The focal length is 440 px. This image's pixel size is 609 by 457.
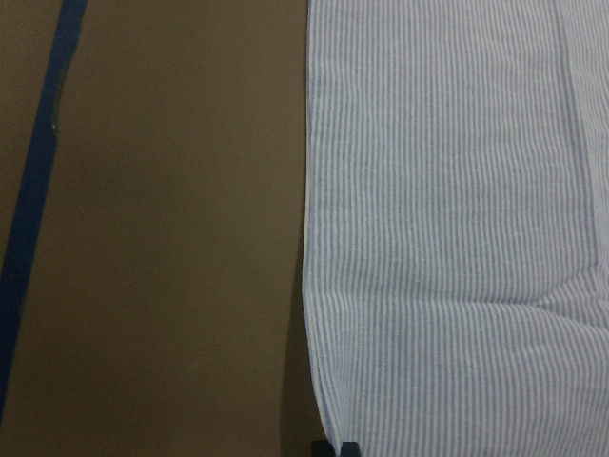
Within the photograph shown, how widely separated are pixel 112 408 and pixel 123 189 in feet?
0.266

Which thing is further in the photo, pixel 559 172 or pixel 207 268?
pixel 559 172

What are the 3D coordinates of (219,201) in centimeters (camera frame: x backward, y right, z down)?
(-17.9, -3.5, -1.2)

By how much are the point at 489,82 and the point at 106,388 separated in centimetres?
21.0

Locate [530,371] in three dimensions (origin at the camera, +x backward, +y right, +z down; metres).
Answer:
(-0.175, 0.089, 0.056)

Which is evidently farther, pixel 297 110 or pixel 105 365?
pixel 297 110

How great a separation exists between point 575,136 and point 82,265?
22.2 cm

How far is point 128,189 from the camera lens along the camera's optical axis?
0.175 metres

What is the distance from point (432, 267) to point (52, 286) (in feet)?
0.483

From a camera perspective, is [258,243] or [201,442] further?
[258,243]

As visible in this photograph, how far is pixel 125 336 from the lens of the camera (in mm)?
162

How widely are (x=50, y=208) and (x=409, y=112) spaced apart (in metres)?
0.154

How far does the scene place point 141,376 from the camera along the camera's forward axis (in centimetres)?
15.9

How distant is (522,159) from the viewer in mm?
202

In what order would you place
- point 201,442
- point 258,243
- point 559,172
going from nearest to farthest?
point 201,442
point 258,243
point 559,172

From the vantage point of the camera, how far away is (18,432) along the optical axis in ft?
0.490

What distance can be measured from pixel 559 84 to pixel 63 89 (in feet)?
0.744

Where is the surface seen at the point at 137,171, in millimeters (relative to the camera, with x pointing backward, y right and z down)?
(-177, -67, -24)

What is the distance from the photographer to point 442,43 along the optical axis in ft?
0.698

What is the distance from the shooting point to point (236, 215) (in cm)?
17.9

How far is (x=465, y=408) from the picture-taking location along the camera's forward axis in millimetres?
169

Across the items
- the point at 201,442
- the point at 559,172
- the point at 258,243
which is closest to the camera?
the point at 201,442

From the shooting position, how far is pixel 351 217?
0.604ft
